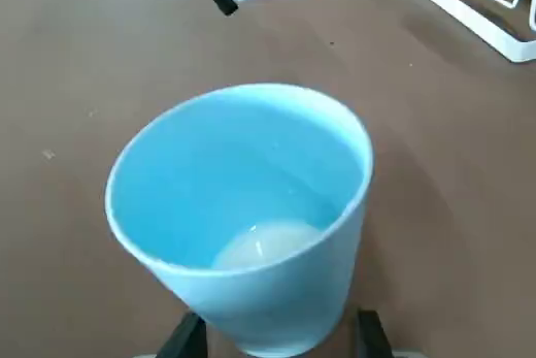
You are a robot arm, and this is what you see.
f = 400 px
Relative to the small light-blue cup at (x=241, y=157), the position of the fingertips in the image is lower.
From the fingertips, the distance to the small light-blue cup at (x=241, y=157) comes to 2.6 in.
